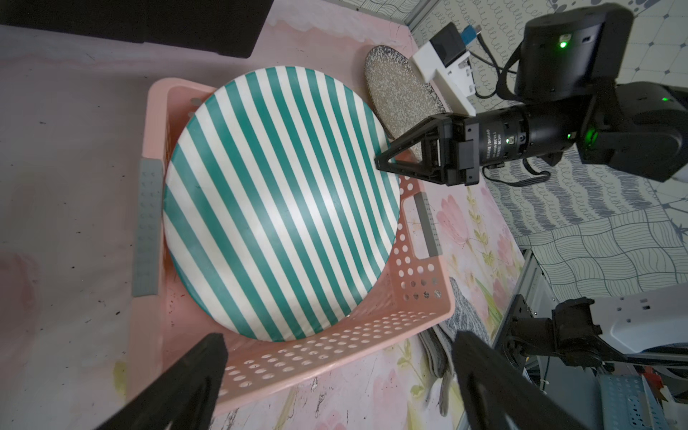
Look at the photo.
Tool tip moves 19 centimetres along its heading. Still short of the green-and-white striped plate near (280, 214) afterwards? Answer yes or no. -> No.
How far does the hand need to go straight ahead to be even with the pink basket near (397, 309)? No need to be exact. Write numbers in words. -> Seventeen centimetres.
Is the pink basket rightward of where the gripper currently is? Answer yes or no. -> Yes.
